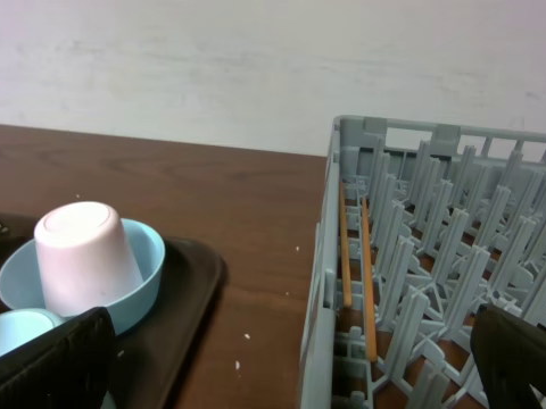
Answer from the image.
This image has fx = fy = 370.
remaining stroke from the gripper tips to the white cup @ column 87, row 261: 139 millimetres
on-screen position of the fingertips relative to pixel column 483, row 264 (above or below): below
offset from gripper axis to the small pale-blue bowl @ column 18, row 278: 203 millimetres left / 97 millimetres down
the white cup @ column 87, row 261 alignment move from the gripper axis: 136 millimetres left / 70 millimetres down
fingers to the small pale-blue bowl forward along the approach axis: 155 millimetres
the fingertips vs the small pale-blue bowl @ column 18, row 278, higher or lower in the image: lower
